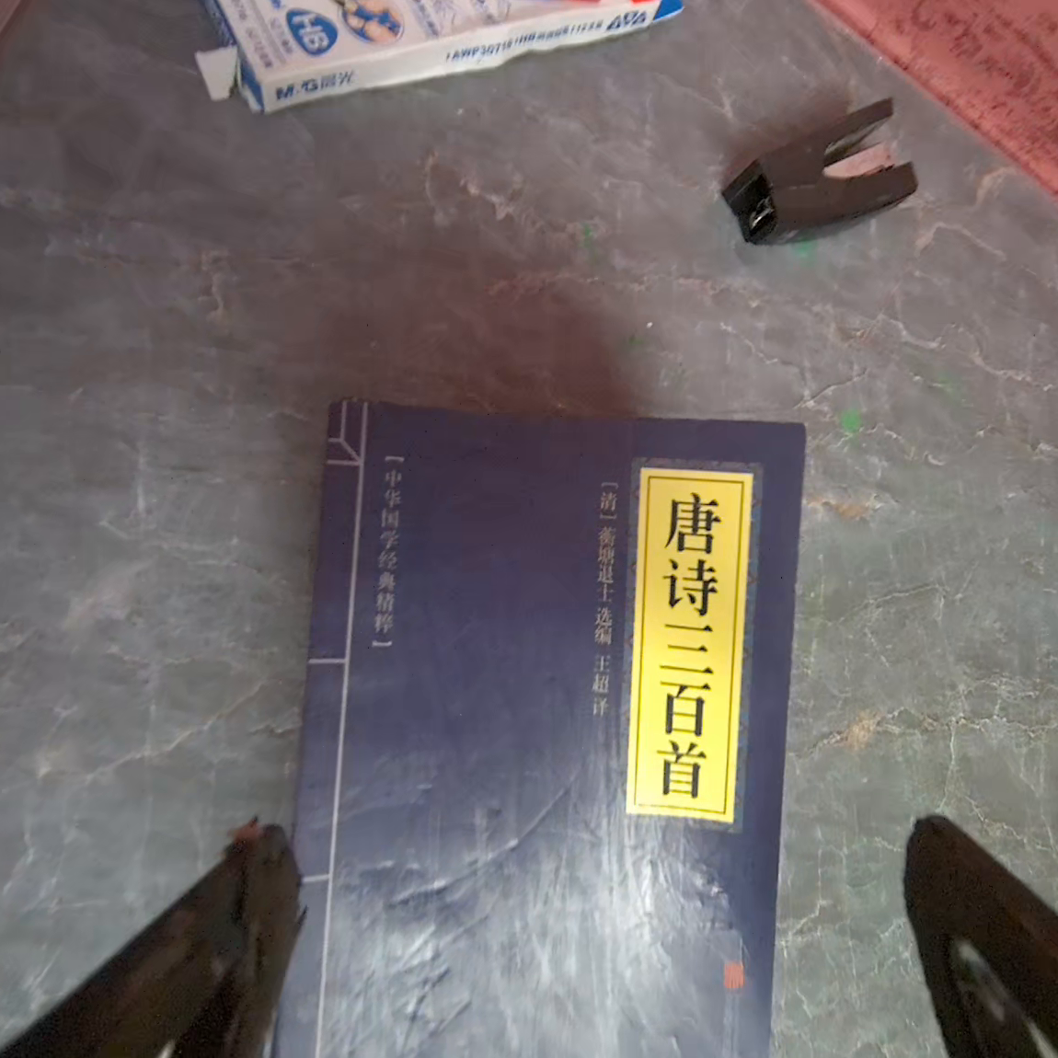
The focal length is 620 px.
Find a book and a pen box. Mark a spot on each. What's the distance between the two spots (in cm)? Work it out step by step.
Book: pixel (538, 670), depth: about 17.5 cm
Pen box: pixel (432, 21), depth: about 24.0 cm
Gap across the image: about 22.4 cm
Depth gap = 24.0 - 17.5 = 6.5 cm
Straight-line distance = sqrt(gap across the image^2 + depth gap^2) = sqrt(22.4^2 + 6.5^2) = 23.3 cm
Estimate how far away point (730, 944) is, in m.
0.17
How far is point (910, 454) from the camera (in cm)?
33.2
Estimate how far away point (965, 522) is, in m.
0.34
